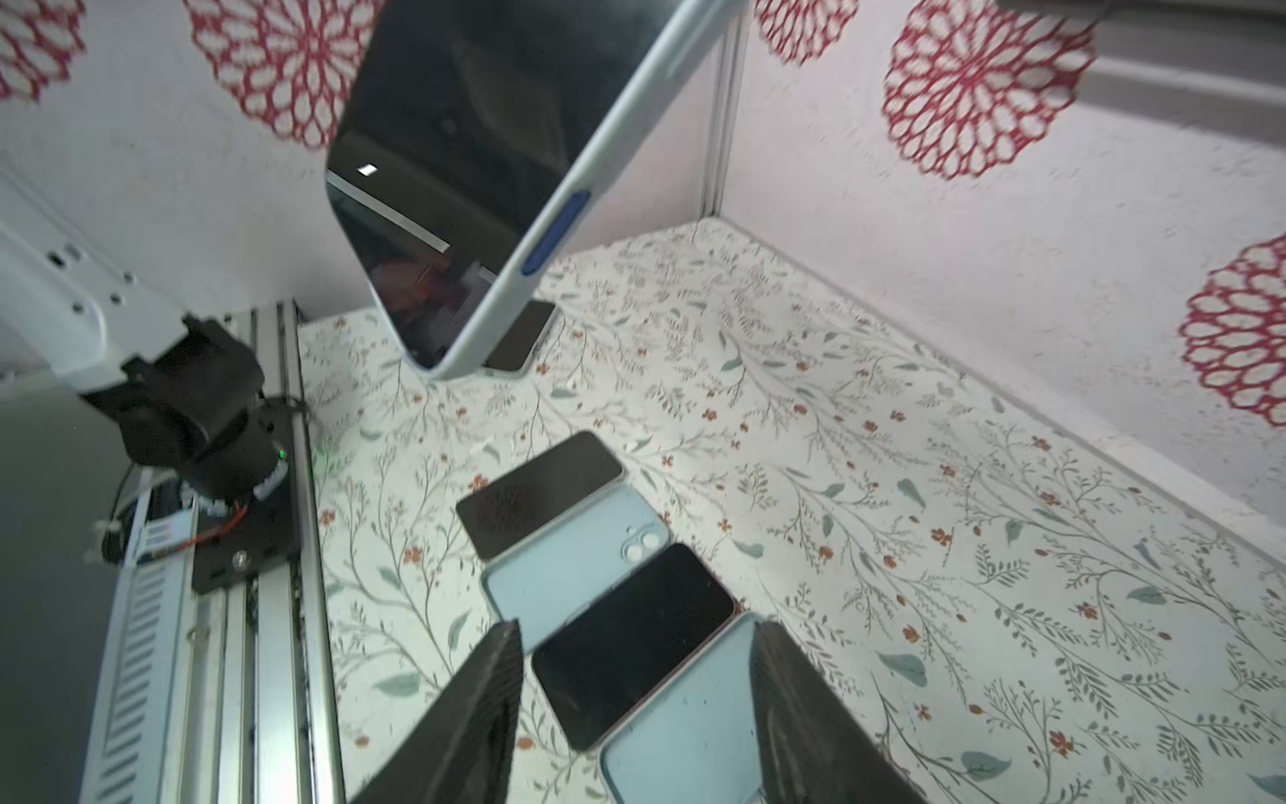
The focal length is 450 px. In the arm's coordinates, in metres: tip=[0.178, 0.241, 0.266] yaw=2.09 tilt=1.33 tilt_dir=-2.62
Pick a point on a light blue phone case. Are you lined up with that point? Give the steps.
Light blue phone case: at (680, 755)
Where the gripper would land if lowered vertically: below the image
Error right in the image ~ 0.033 m
Error up in the image ~ 0.038 m
Image right, in the arm's axes = (cos(yaw), sin(yaw)) = (cos(2.09), sin(2.09)) = (-0.496, 0.868)
Image up, in the arm's axes = (-sin(yaw), cos(yaw)) = (-0.868, -0.496)
Move = error right * image right + error up * image up = 0.033 * (-0.496, 0.868) + 0.038 * (-0.868, -0.496) = (-0.049, 0.010) m
New position = tip + move = (0.178, 0.241) + (-0.049, 0.010) = (0.129, 0.251) m
Distance to move = sqrt((-0.049)**2 + 0.010**2) = 0.050 m
Lined up (within 0.02 m)? 0.050 >= 0.02, so no
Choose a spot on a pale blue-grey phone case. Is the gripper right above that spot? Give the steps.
Pale blue-grey phone case: at (573, 559)
Where the gripper would land if lowered vertically: below the image
Error right in the image ~ -0.048 m
Error up in the image ~ 0.162 m
Image right, in the arm's axes = (cos(yaw), sin(yaw)) = (cos(2.09), sin(2.09)) = (-0.496, 0.868)
Image up, in the arm's axes = (-sin(yaw), cos(yaw)) = (-0.868, -0.496)
Move = error right * image right + error up * image up = -0.048 * (-0.496, 0.868) + 0.162 * (-0.868, -0.496) = (-0.117, -0.122) m
New position = tip + move = (0.178, 0.241) + (-0.117, -0.122) = (0.061, 0.119) m
Distance to move = sqrt((-0.117)**2 + (-0.122)**2) = 0.169 m
Lined up (within 0.02 m)? 0.169 >= 0.02, so no
